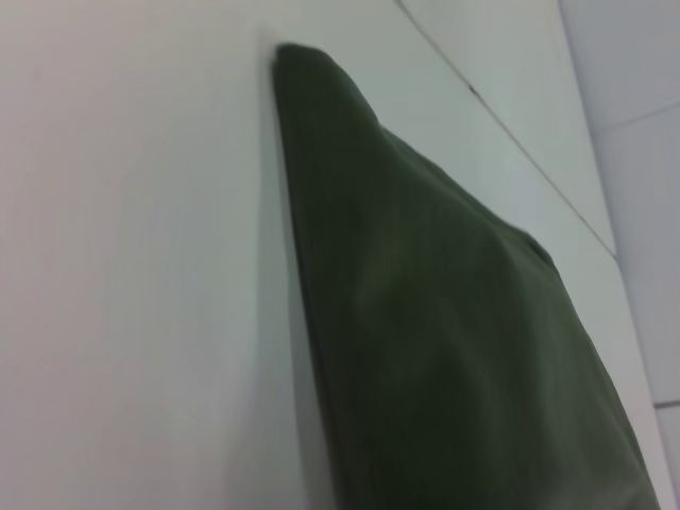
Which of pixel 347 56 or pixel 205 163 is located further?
pixel 347 56

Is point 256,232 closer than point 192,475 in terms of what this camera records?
No

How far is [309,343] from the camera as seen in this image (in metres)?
0.21

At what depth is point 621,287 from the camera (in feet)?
2.61

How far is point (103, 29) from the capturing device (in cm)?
17.3

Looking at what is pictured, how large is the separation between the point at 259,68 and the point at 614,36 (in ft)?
2.71

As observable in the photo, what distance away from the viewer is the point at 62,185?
149 millimetres

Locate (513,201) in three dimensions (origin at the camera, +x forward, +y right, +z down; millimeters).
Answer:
(480, 134, -43)

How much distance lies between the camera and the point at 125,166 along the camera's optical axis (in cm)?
16.6

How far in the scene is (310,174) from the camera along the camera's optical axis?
0.23 metres

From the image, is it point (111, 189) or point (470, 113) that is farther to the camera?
point (470, 113)

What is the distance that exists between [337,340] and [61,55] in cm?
11.9

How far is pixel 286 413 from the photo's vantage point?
190mm

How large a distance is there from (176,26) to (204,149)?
1.57 inches

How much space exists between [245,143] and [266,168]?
0.01 meters

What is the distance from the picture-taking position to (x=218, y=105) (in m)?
0.20

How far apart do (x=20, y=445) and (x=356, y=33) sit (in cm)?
24.6

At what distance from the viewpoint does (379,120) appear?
306mm

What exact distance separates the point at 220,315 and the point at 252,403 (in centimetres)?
2.6

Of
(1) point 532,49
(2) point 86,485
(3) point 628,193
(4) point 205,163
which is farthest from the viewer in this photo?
(3) point 628,193

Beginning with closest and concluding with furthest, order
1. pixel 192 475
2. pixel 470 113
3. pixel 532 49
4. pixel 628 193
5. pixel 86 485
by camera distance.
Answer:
pixel 86 485
pixel 192 475
pixel 470 113
pixel 532 49
pixel 628 193

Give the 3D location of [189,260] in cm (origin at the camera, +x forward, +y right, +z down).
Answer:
(17.6, -3.9, 0.0)

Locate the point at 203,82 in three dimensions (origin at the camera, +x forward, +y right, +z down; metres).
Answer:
(0.202, -0.040, -0.055)
